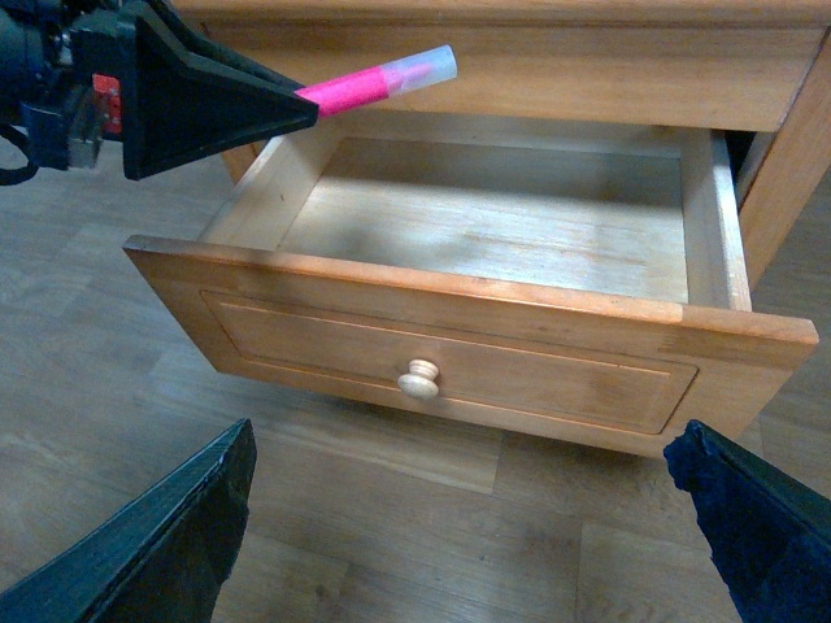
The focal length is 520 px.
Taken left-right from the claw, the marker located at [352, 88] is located 4 cm left.
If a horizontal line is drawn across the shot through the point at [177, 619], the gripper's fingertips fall above it.
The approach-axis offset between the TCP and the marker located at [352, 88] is 19 cm.
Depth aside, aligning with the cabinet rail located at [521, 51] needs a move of 6 cm right and 5 cm up.
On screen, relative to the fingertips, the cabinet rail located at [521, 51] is higher.
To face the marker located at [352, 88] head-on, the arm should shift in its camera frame up.
